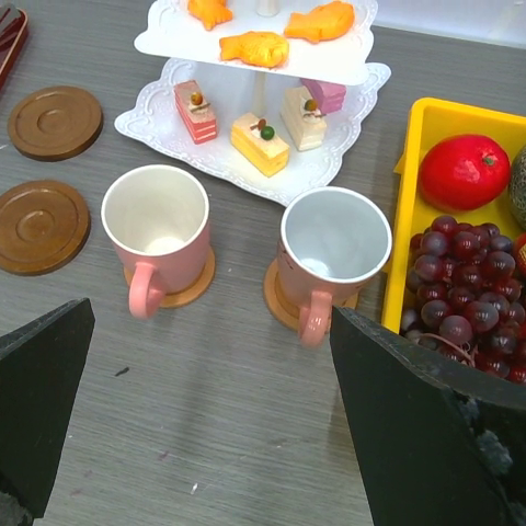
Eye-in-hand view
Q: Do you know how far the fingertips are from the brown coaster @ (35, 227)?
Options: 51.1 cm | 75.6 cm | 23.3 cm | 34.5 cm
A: 34.5 cm
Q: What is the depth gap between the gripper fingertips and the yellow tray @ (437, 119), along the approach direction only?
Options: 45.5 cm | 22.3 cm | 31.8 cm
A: 31.8 cm
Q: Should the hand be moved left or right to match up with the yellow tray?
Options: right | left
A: right
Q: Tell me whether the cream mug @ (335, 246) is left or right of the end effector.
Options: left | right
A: right
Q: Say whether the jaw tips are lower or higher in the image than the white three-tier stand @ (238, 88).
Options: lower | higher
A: lower
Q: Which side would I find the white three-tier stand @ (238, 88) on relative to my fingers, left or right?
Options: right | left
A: right
